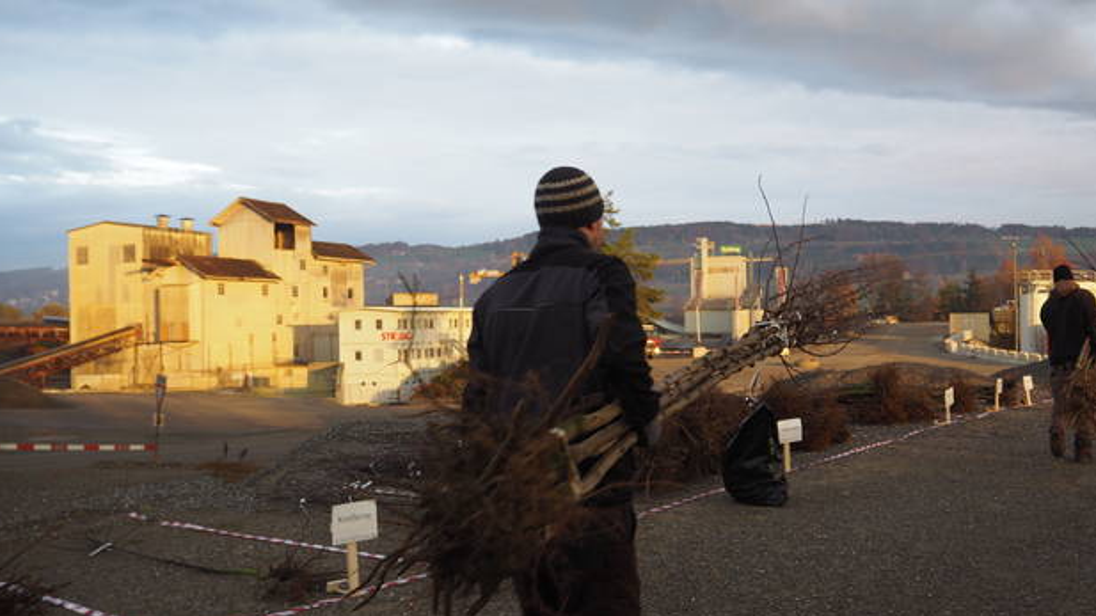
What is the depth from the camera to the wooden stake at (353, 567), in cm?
591.0
